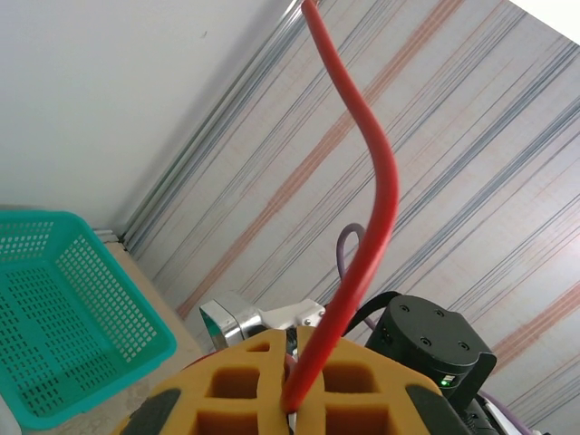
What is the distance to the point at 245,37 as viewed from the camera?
31.55 inches

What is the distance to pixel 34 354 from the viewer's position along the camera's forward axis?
1.777 ft

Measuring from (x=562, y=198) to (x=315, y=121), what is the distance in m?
0.484

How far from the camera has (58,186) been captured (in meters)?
0.732

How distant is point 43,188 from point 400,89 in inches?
29.50

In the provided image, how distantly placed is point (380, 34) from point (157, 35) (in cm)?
43.8

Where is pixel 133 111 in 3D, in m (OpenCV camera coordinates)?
(-0.318, -0.215, 0.732)

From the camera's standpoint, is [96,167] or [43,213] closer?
[43,213]

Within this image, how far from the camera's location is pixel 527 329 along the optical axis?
25.19 inches

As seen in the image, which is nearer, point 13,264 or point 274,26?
point 13,264

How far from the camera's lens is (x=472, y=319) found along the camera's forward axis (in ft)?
2.203

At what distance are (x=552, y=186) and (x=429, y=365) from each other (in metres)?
0.600

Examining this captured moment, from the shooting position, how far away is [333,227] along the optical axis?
0.764 meters

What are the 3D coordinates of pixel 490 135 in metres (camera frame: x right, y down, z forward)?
(0.382, -0.149, 0.655)

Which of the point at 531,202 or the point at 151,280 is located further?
the point at 151,280

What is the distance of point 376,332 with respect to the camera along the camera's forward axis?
21.9 centimetres

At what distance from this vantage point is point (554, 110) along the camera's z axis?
619 millimetres
